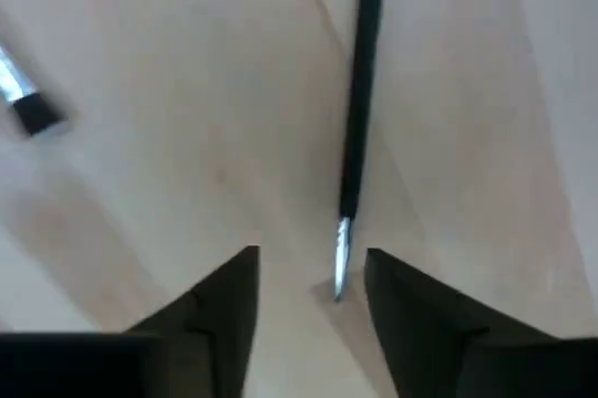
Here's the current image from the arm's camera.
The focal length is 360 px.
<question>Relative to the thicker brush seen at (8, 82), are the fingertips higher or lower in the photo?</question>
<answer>lower</answer>
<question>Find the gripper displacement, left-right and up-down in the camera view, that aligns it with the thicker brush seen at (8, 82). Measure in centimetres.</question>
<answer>left: 9.1 centimeters, then up: 5.1 centimeters</answer>
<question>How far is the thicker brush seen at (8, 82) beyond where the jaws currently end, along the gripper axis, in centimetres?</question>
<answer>1.6 centimeters</answer>
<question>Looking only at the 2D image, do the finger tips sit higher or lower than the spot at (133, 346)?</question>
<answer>higher</answer>
